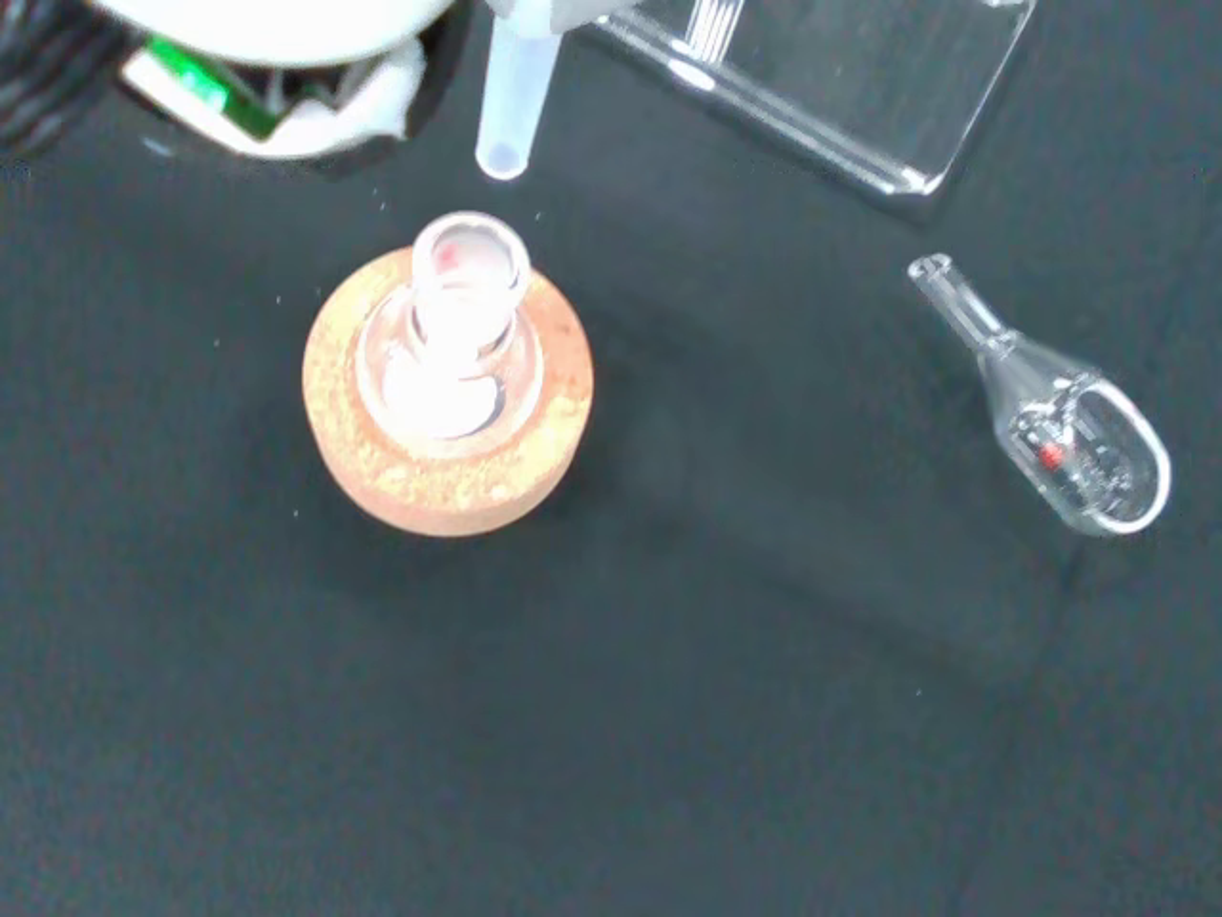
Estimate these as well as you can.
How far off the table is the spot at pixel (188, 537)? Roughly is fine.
0 in.
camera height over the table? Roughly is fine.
13 in.
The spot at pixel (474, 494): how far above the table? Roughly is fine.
1 in.
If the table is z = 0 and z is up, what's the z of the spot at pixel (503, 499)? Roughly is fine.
1 in.
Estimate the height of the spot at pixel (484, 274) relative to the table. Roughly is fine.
3 in.
